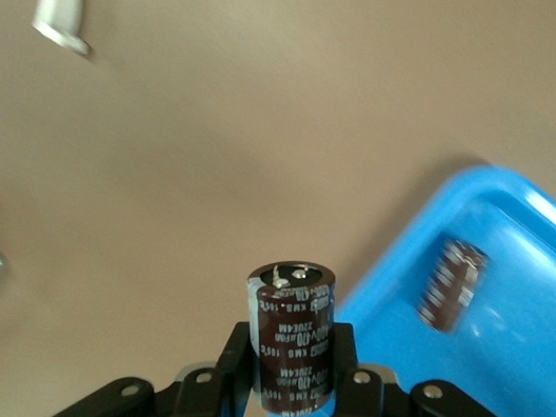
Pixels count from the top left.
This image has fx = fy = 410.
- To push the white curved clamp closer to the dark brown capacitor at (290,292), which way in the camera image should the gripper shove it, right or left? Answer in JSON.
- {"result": "right"}
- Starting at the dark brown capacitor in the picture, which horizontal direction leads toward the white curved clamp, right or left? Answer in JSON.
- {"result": "left"}
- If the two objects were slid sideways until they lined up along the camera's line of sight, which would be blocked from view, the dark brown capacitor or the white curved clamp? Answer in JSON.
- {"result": "the white curved clamp"}
